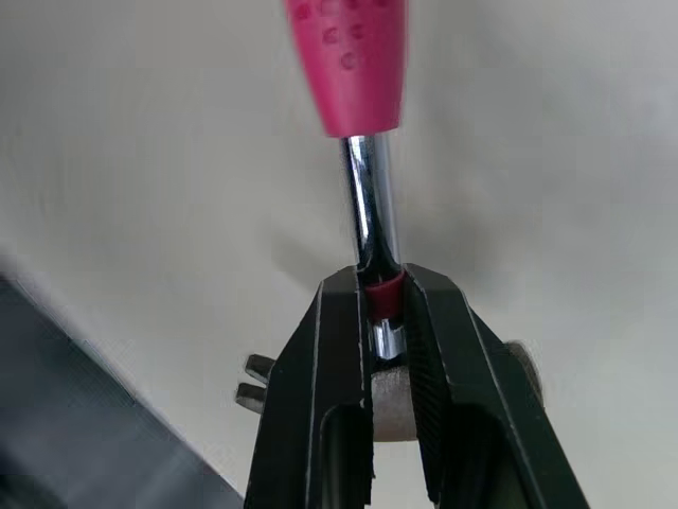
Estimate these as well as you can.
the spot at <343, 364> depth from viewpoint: 6 cm
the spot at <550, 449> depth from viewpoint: 6 cm
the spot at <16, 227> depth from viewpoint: 14 cm
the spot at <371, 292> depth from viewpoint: 9 cm
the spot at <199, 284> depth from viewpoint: 14 cm
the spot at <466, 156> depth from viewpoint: 13 cm
